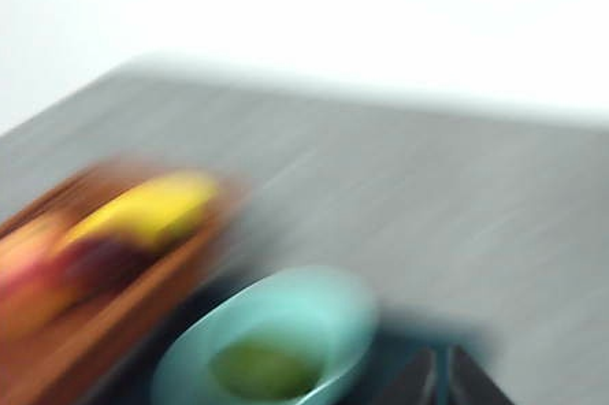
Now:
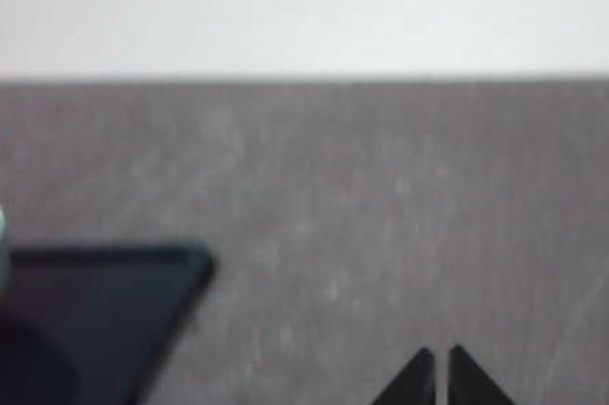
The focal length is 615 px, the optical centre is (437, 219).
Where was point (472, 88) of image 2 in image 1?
out of view
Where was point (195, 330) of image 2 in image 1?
out of view
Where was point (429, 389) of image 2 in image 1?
on the gripper
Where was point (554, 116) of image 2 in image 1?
out of view
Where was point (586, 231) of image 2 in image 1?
out of view
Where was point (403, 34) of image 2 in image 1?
out of view
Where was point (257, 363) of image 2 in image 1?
out of view
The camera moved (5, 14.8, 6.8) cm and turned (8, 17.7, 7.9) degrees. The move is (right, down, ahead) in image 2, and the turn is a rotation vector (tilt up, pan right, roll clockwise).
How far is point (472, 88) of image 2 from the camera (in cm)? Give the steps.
Match in image 1: out of view, so can't triangulate
Depth by eye: about 67.1 cm
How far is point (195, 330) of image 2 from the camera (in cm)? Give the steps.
Match in image 1: out of view, so can't triangulate
Depth by eye: about 32.7 cm
